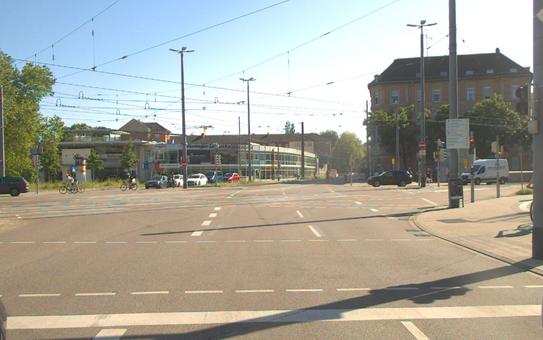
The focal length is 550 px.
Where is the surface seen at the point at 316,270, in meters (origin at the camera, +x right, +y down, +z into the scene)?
(0.74, 1.58, 9.12)

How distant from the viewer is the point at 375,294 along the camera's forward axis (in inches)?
287

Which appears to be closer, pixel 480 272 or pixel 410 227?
pixel 480 272

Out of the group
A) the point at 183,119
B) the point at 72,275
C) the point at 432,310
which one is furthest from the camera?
the point at 183,119

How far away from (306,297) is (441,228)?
410 inches

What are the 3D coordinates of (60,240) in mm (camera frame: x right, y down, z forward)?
(-5091, 1613, 13152)

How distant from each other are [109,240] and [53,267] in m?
4.02

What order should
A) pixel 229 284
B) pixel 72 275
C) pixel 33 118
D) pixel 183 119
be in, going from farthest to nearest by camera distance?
pixel 33 118 > pixel 183 119 > pixel 72 275 > pixel 229 284

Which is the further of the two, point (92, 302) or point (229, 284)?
point (229, 284)

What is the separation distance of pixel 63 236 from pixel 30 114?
6461 centimetres

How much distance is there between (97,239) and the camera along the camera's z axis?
44.2ft

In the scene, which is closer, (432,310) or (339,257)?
(432,310)

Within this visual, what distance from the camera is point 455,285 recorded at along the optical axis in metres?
7.97

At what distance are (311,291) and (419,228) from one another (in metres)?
10.2

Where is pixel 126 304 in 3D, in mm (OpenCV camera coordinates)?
(-1783, 1567, 6708)

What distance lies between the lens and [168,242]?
12791mm

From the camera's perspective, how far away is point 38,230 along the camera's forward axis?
15.3m

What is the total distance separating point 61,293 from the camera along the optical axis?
23.6 feet

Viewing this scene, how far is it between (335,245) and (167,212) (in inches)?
433

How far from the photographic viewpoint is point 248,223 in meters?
17.6

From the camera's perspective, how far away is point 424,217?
20.2 metres

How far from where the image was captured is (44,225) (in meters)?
16.8

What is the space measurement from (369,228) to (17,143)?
219 feet
